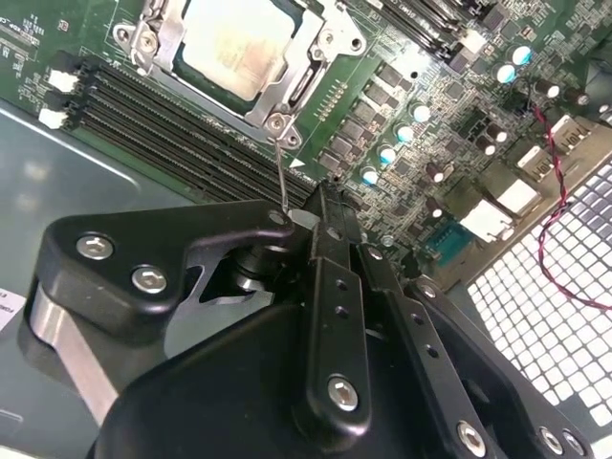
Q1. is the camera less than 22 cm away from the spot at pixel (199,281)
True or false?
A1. true

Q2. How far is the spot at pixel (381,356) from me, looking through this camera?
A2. roughly 8.5 cm

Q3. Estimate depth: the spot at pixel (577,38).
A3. roughly 17.3 cm

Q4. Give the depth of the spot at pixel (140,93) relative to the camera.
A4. roughly 18.8 cm

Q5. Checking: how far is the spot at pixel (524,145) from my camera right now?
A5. roughly 19.1 cm

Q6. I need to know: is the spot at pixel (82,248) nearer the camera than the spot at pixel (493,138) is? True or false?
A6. true

